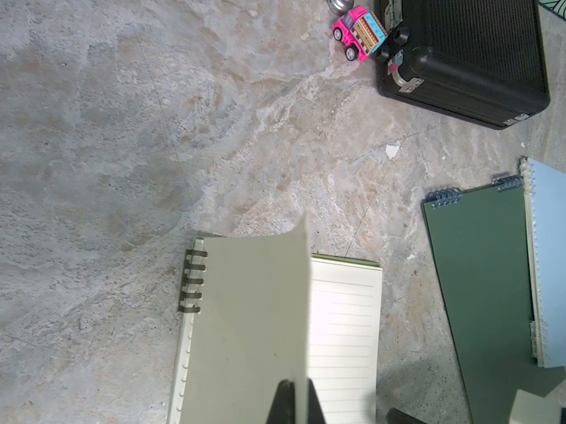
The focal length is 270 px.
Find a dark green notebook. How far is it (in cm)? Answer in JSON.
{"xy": [475, 226], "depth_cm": 34.0}
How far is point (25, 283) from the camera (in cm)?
17.9
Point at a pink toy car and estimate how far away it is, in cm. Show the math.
Location: (358, 29)
Edges: (342, 15), (373, 52)
Apparent span = sqrt((373 - 342)^2 + (52 - 15)^2) = 48 px
Actual span ≈ 4.6 cm
Distance from the camera = focal length * actual span / apparent span = 270 * 4.6 / 48 = 25.9 cm
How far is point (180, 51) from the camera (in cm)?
23.2
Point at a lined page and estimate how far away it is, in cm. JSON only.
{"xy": [345, 283], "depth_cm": 26.6}
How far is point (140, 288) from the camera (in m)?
0.202
